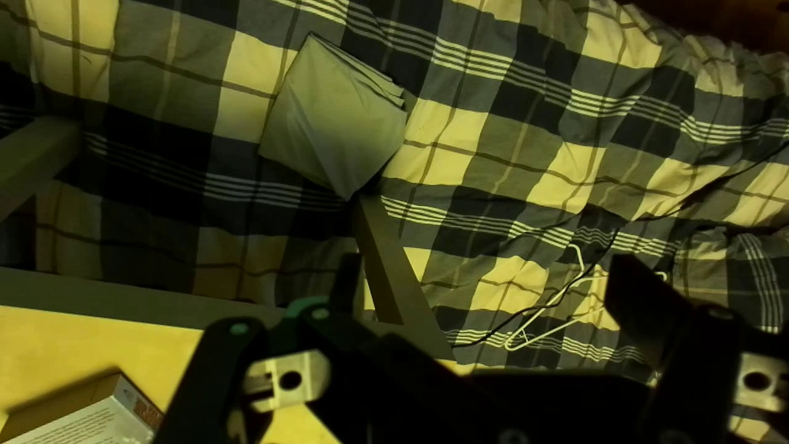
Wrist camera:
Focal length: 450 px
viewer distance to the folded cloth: 71.4 cm.
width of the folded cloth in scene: 20.4 cm.
